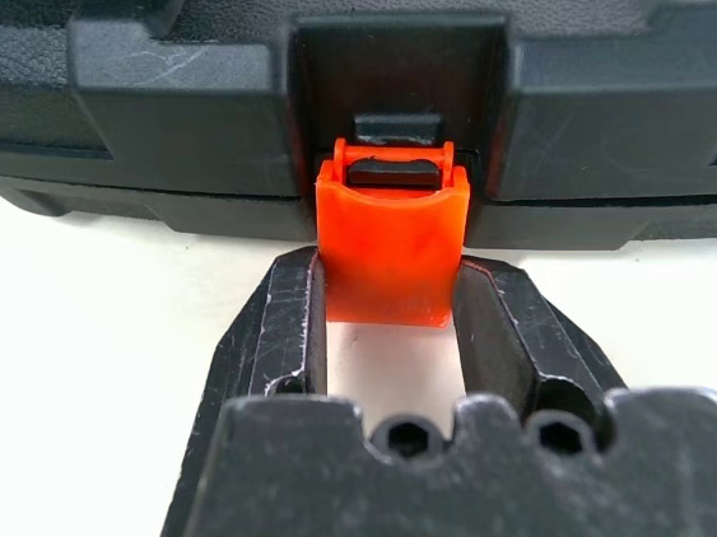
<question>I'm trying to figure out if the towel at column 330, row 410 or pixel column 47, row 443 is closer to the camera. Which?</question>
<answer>No towel in view, so I can't say.</answer>
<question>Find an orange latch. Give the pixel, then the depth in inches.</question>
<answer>column 390, row 247, 3.6 in</answer>
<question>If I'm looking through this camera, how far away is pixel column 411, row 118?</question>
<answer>Approximately 3.5 in.</answer>
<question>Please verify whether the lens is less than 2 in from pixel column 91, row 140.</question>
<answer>No.</answer>
